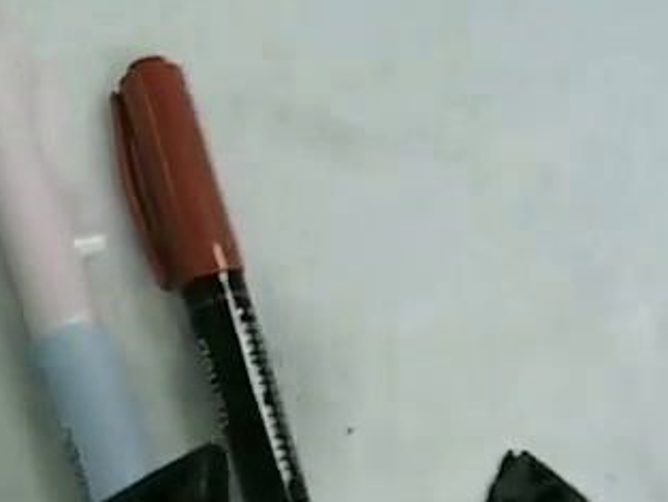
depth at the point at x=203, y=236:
6.8 inches
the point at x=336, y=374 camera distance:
7.1 inches
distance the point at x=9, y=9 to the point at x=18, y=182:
1.4 inches
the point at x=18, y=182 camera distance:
6.8 inches
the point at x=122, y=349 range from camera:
6.9 inches
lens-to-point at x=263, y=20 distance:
7.6 inches
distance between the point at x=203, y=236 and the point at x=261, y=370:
1.0 inches
